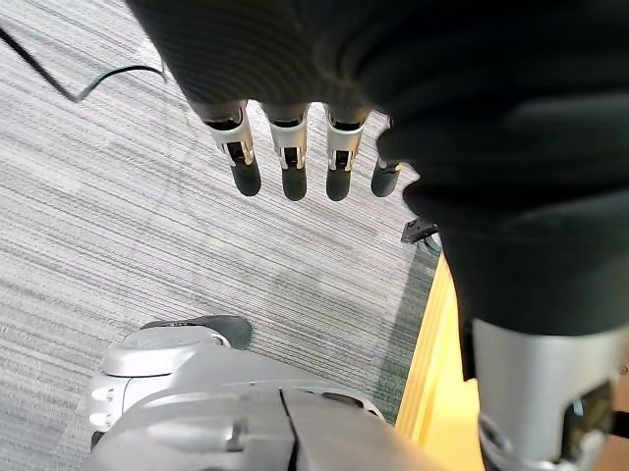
In camera coordinates, the spot at pixel 316,317 has a depth of 23.3 inches.
In camera coordinates, the spot at pixel 296,315 has a depth of 22.9 inches.
In camera coordinates, the spot at pixel 469,333 has a depth of 2.7 inches.
In camera coordinates, the spot at pixel 199,302 has a depth of 21.2 inches.
In camera coordinates, the spot at pixel 147,25 has a depth of 2.6 inches.
In camera coordinates, the spot at pixel 175,221 has a depth of 21.9 inches.
